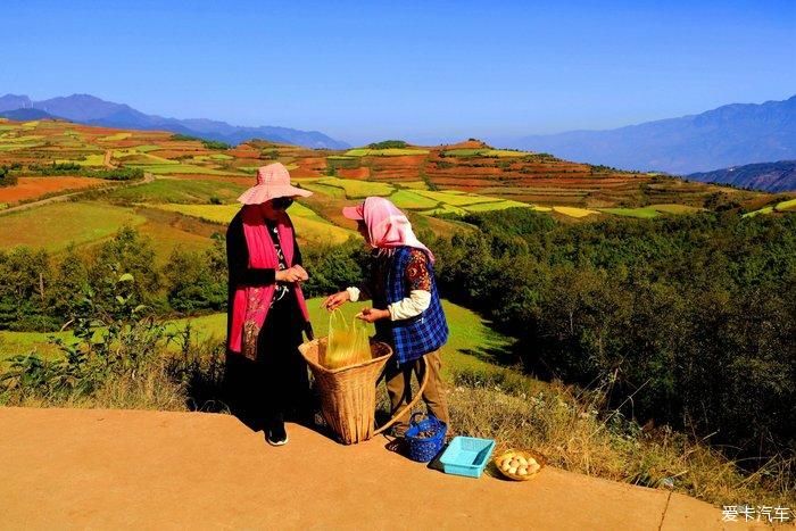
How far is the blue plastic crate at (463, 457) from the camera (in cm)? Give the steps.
Endpoints: (439, 456), (491, 456)
Actual span ≈ 29.9 cm
Span in the image = 491 - 439 = 52 px
Focal length ≈ 610 px
Distance from the camera = focal length · actual span / span in the image = 610 · 29.9 / 52 = 350.8 cm
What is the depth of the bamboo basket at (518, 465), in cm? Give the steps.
Endpoints: (491, 461), (543, 467)
Actual span ≈ 29.3 cm
Span in the image = √((543 - 491)² + (467 - 461)²) = 52 px
Distance from the camera = focal length · actual span / span in the image = 610 · 29.3 / 52 = 343.7 cm
